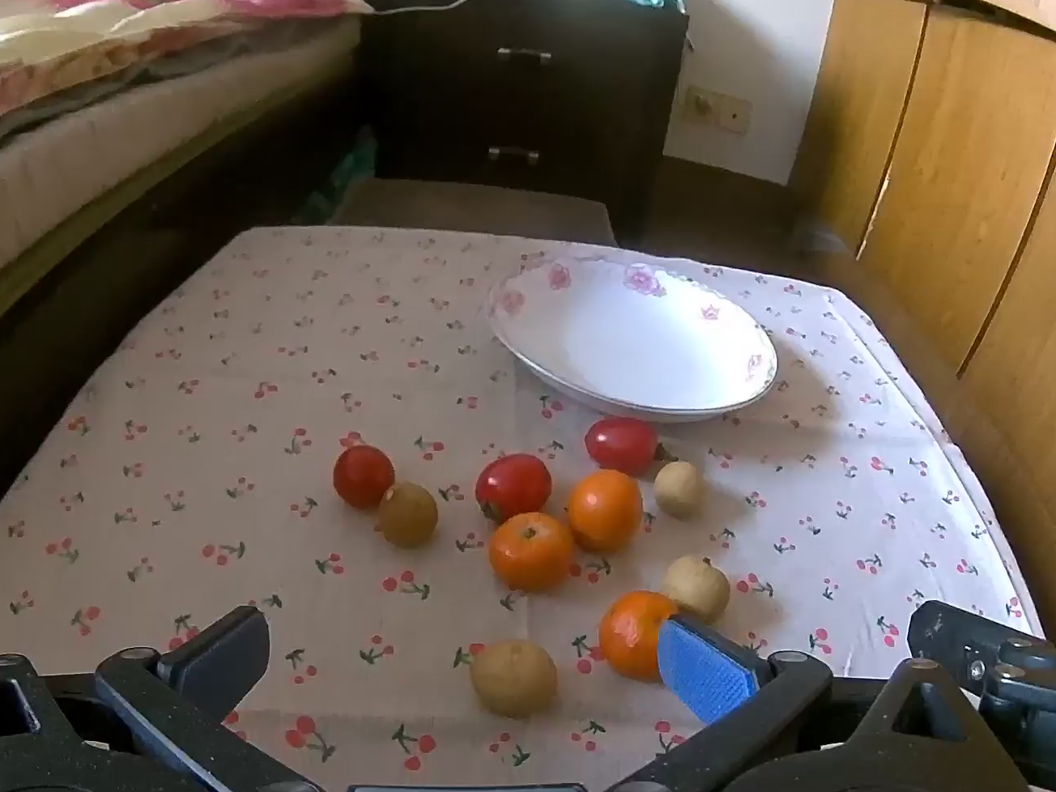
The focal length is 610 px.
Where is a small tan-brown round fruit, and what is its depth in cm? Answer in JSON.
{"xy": [512, 674], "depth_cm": 20.6}
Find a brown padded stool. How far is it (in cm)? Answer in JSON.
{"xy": [372, 203], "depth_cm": 56.5}
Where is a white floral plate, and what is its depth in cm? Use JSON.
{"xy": [629, 338], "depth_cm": 39.0}
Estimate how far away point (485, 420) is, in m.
0.33
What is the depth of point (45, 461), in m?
0.27
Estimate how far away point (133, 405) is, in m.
0.31
